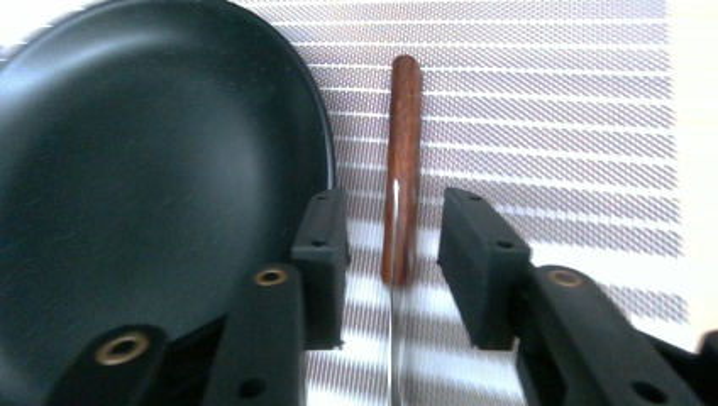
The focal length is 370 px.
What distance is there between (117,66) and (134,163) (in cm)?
5.3

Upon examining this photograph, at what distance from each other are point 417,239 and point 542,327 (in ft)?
0.282

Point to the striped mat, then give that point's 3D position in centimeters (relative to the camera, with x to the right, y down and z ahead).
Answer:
(551,127), at (8.0, -3.1, 15.2)

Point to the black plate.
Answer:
(153, 185)

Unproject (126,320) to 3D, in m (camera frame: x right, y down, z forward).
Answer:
(-0.101, 0.051, 0.158)

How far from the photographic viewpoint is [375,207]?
0.518ft

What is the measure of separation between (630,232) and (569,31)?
3.56 inches

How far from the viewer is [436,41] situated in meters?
0.172

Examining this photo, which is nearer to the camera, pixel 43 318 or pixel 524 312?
pixel 524 312

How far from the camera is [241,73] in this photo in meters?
0.170

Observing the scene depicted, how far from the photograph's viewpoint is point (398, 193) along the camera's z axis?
0.481 feet

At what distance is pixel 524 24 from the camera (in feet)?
0.544

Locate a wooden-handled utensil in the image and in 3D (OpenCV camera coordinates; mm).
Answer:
[403, 159], at (18, -17, 149)

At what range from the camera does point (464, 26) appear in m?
0.171

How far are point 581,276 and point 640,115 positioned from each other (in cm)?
11.2

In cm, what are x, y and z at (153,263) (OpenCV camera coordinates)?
(-9.1, 2.7, 16.3)

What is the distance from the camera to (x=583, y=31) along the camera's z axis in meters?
0.159

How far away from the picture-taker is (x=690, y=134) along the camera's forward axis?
14.0 cm

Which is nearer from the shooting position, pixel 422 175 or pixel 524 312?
pixel 524 312
